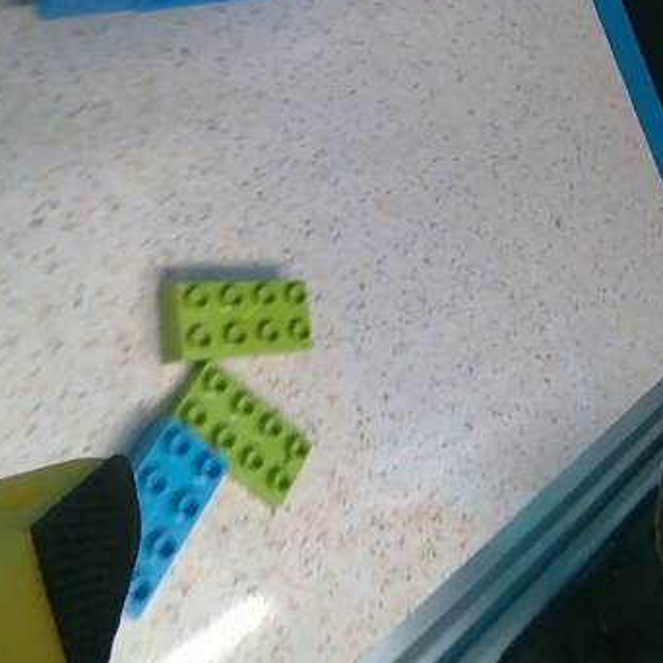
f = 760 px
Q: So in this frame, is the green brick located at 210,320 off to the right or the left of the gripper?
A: left
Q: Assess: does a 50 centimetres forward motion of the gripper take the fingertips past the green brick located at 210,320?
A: Yes.
